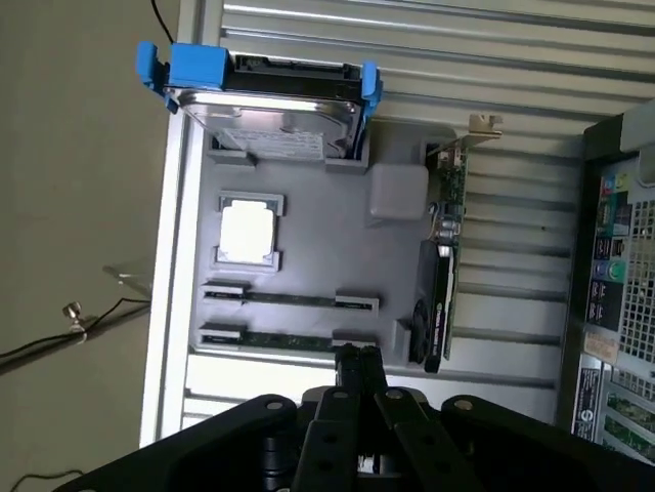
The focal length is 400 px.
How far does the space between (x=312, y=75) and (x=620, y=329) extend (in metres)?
0.284

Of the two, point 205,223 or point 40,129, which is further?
point 40,129

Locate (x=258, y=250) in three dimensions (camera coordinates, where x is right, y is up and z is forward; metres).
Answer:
(-0.056, 0.000, 0.332)

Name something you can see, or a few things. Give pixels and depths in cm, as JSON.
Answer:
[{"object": "grey tray", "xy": [307, 256], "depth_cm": 34.4}, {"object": "hard drive", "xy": [271, 114], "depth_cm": 20.9}, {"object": "green card", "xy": [439, 276], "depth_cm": 27.2}, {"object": "square silver processor chip", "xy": [247, 231], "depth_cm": 33.2}]

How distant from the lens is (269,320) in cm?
34.6

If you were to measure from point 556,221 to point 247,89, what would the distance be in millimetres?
290

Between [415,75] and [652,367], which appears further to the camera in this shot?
[415,75]

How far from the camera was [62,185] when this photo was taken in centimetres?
123.5

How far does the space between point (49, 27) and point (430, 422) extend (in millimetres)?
1612

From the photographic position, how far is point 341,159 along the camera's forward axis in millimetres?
306

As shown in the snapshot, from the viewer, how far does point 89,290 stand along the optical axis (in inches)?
48.58

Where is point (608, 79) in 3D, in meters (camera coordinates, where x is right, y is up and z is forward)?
(0.245, 0.149, 0.346)

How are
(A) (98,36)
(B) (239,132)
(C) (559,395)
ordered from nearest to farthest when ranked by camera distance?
(B) (239,132) < (C) (559,395) < (A) (98,36)

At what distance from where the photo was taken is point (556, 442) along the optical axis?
0.281ft

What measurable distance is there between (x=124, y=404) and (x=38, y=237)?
584mm

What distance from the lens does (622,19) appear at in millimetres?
344

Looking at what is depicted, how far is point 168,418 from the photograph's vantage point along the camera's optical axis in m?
0.357

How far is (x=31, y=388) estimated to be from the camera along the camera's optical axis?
125.4 cm
